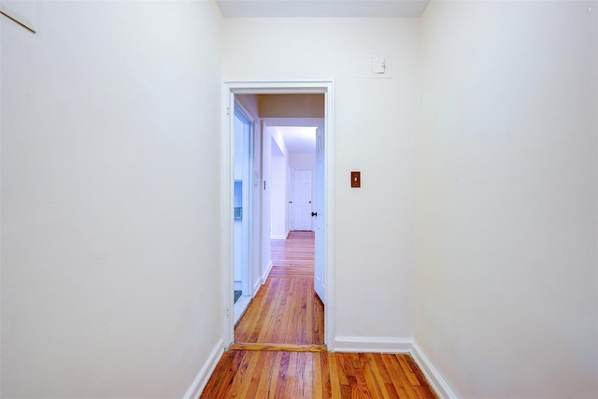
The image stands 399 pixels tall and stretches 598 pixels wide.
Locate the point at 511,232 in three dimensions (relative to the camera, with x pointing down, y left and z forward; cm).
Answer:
(13, -85, 101)

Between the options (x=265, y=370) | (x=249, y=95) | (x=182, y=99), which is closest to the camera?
(x=182, y=99)

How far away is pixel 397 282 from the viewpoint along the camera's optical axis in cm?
189

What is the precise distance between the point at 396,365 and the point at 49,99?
223cm

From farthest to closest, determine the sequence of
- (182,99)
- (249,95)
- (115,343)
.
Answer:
(249,95), (182,99), (115,343)

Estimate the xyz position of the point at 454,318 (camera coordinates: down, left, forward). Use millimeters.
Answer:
(654, -857, 1389)

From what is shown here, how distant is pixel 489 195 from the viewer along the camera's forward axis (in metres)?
1.13

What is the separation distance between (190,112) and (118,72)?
1.73 feet

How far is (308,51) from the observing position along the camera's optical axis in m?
1.87

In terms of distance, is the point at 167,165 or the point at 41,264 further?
the point at 167,165

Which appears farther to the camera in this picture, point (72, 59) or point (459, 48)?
point (459, 48)

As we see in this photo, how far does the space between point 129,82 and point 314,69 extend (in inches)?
52.1

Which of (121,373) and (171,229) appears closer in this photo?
(121,373)

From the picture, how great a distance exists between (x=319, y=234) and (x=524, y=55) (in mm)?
2202

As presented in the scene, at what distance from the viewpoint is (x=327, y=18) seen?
185 centimetres

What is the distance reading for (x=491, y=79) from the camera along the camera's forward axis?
1.12 m

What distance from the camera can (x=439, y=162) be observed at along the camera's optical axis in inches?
61.9

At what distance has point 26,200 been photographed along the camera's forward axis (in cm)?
59

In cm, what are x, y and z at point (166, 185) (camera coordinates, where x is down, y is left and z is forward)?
(-6, 61, 115)

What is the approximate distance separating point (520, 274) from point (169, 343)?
152 cm

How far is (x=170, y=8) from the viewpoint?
117 cm

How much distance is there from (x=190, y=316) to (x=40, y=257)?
912 millimetres

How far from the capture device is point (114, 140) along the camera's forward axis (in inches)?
33.2
